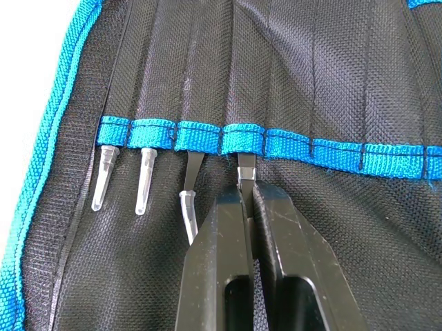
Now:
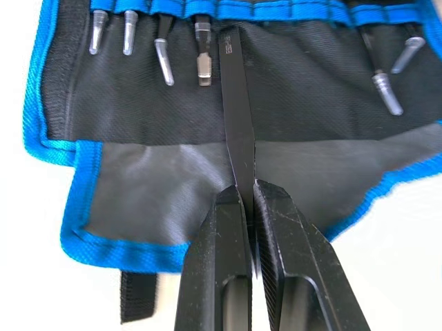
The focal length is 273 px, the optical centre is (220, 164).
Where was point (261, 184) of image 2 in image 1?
on the gripper
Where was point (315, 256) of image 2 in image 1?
on the gripper
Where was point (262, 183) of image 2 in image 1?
on the gripper
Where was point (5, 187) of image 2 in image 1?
out of view
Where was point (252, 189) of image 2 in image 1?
on the gripper
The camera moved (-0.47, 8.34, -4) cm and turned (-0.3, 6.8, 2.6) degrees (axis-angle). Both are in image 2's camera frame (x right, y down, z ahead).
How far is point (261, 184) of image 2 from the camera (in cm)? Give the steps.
Same point in image 1: it moves with the camera, so can't triangulate
Depth by eye ≈ 9.1 cm
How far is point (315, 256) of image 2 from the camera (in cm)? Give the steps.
Same point in image 1: it moves with the camera, so can't triangulate
Depth by eye ≈ 6.0 cm
